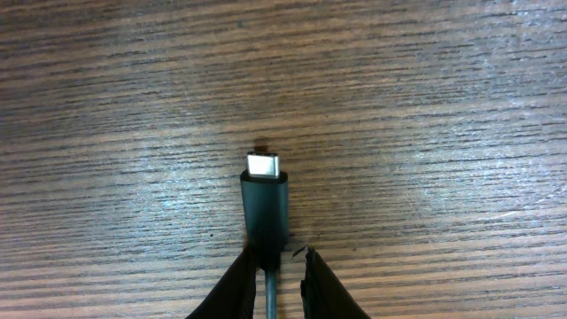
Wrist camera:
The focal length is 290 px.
Where along the depth axis is the charger seen at (264, 206), counting from the camera? Use centimeters. Format: JSON Answer: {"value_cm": 8.0}
I need to know which of the spot at (153, 60) and the spot at (516, 248) is farther from the camera. Format: JSON Answer: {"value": "spot at (516, 248)"}
what is distance of the spot at (432, 137) to the camera
Use centimeters. Format: JSON Answer: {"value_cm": 7.3}
